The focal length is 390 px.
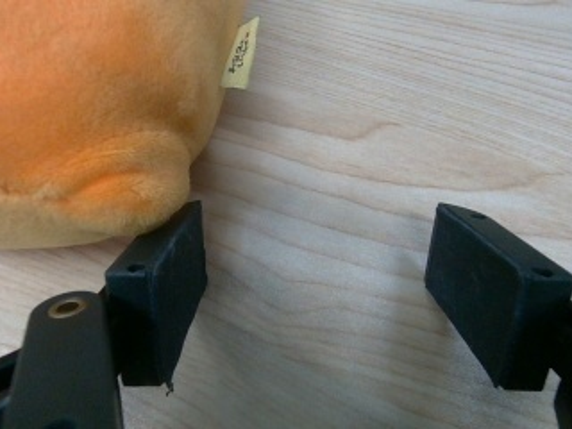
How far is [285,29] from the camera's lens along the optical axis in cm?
16.2

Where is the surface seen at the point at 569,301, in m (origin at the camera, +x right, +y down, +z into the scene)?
(0.047, 0.014, 0.065)

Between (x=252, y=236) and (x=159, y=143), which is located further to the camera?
(x=252, y=236)

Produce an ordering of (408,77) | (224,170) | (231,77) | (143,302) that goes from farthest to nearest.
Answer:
(408,77) → (224,170) → (231,77) → (143,302)

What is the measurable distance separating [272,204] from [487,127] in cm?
8.1

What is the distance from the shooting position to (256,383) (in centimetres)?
9.6

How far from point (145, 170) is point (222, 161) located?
5.3 cm

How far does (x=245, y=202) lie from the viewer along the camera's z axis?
4.77 inches

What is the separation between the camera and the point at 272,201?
0.399ft

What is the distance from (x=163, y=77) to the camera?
76 millimetres

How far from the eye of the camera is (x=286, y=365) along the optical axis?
0.098 m

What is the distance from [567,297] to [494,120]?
0.092 m

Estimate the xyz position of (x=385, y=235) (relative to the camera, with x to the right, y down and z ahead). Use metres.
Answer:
(0.029, 0.006, 0.116)

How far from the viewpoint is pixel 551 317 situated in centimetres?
6.5

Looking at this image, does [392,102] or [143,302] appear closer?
[143,302]

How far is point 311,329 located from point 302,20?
0.129 meters

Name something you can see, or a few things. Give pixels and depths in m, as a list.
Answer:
- pale tag (240, 54): 0.104 m

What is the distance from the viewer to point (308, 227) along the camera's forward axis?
0.383ft
